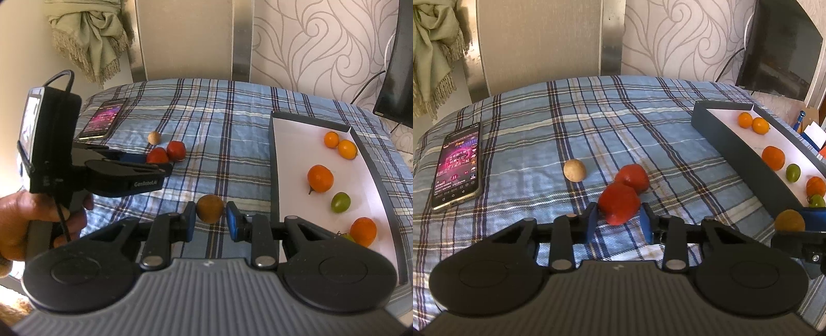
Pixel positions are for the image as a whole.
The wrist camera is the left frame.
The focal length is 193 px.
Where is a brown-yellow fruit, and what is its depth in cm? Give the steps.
Pixel: (209, 208)
Opposite edges: (208, 223), (210, 194)
Span in pixels = sqrt((210 - 208)**2 + (223 - 194)**2) = 29 px
Real span ~ 2.2 cm
Distance = focal length * real span / span in pixels = 193 * 2.2 / 29 = 14.6 cm
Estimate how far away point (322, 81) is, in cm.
52.4
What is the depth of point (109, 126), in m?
0.357
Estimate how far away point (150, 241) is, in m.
0.067
